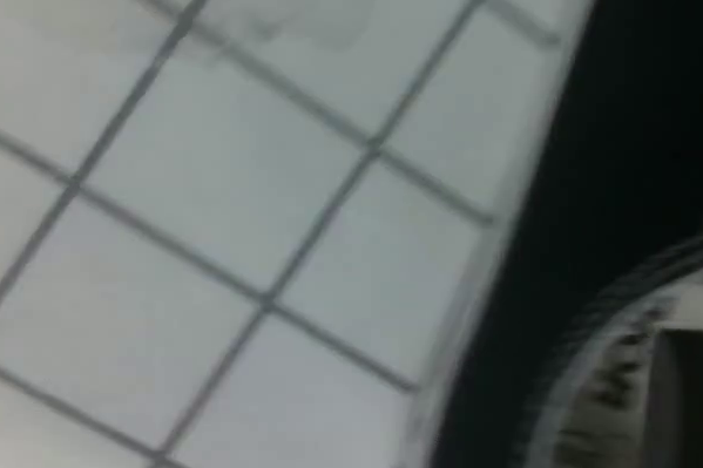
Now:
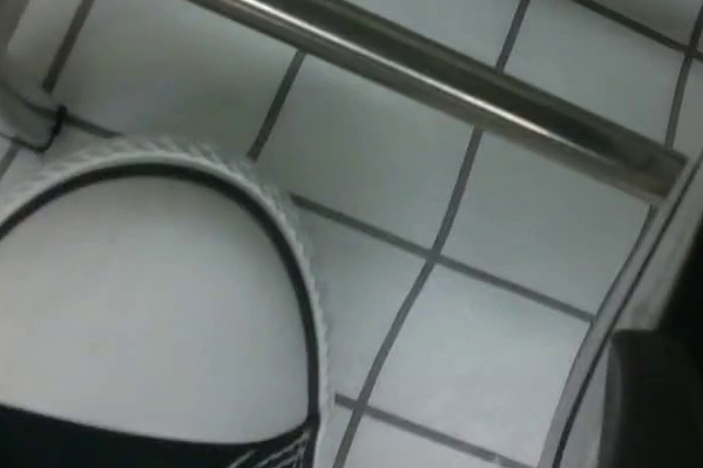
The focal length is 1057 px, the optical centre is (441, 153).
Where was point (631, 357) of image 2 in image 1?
on the gripper
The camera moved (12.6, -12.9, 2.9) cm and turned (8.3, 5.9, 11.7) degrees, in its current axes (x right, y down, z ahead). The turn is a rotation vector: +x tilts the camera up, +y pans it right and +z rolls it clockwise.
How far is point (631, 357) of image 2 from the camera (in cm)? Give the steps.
Match in image 1: it moves with the camera, so can't triangulate
Depth by eye ~ 10.8 cm
